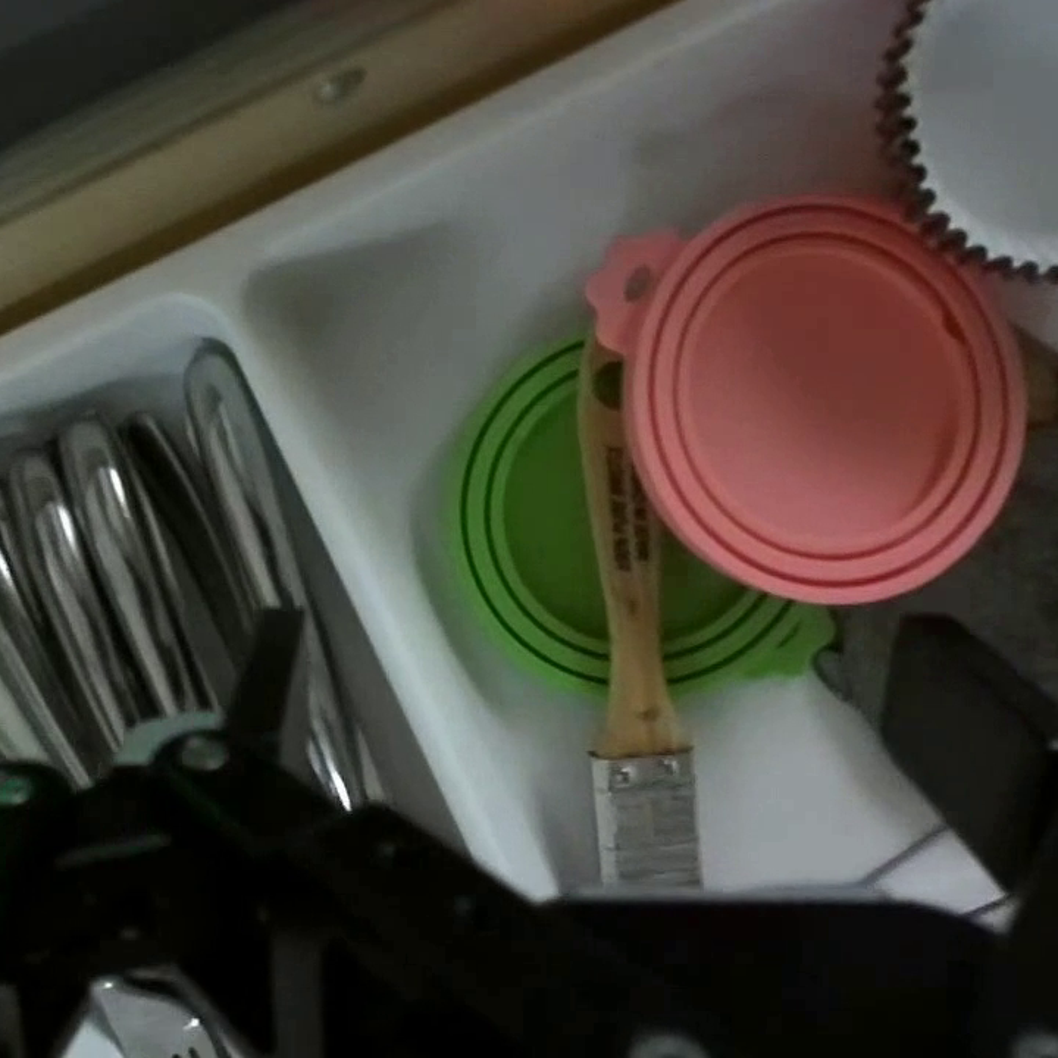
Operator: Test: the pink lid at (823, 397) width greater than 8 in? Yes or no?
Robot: no
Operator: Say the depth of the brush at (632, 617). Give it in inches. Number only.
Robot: 9.9
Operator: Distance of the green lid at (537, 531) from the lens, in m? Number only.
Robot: 0.256
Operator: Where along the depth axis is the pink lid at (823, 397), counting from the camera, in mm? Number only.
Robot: 234
